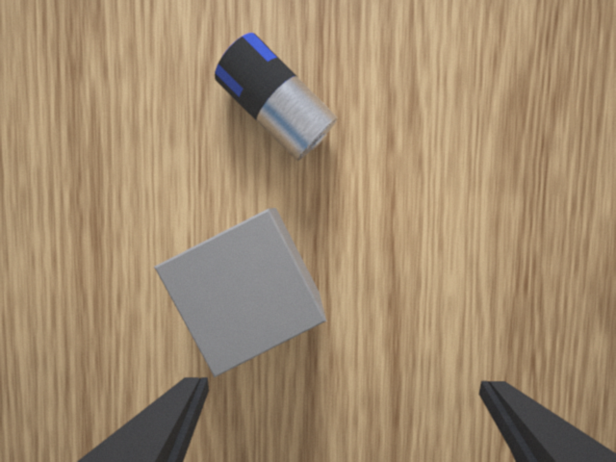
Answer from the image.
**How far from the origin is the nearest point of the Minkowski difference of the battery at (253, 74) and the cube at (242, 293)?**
approx. 2 cm

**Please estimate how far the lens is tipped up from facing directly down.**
approx. 4°

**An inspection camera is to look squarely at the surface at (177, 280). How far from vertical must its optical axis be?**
approx. 0°

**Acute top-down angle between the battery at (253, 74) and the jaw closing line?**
approx. 44°

